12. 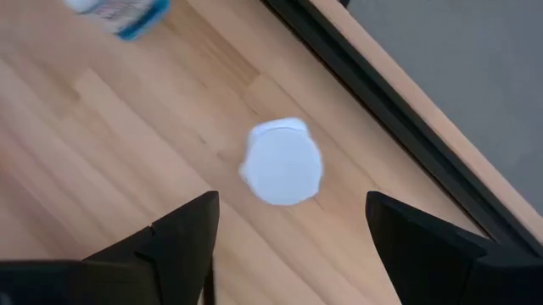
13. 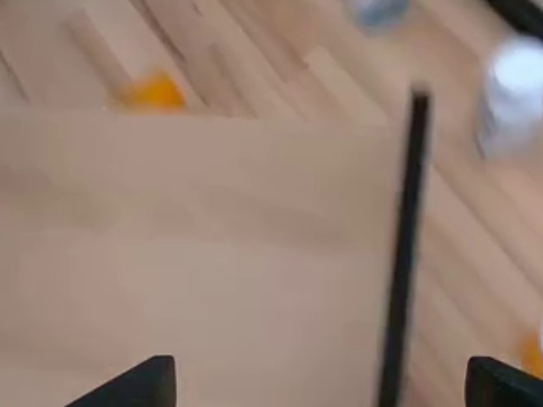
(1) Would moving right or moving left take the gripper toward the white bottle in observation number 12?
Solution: left
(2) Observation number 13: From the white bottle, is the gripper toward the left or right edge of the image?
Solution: left
